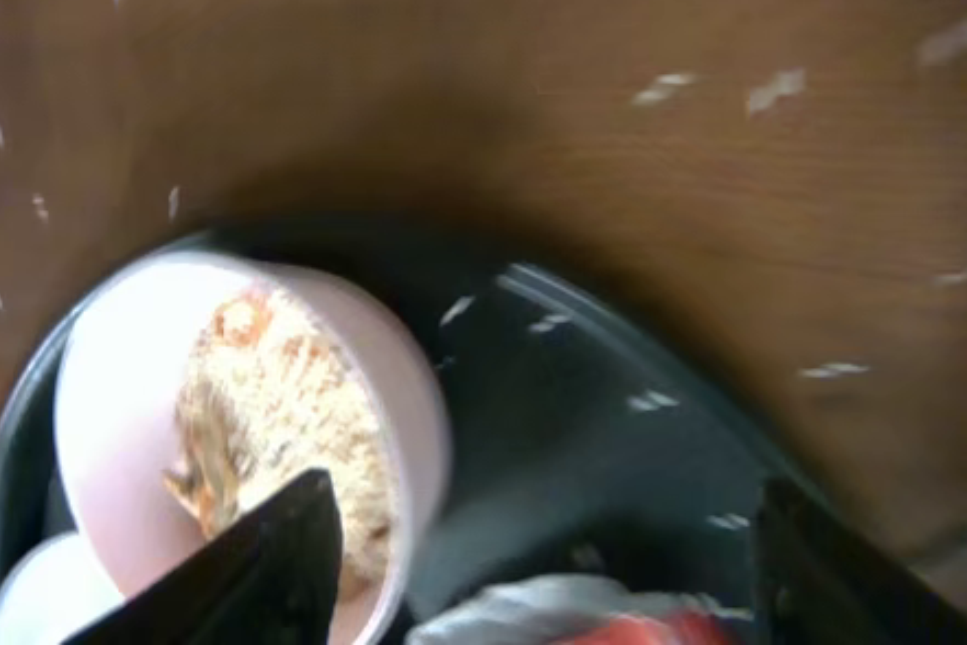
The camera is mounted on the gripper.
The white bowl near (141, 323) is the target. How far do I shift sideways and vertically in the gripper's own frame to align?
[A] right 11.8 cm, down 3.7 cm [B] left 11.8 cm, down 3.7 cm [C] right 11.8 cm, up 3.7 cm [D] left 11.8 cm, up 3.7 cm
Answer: [B]
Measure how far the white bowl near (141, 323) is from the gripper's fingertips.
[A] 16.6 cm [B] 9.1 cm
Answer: [A]
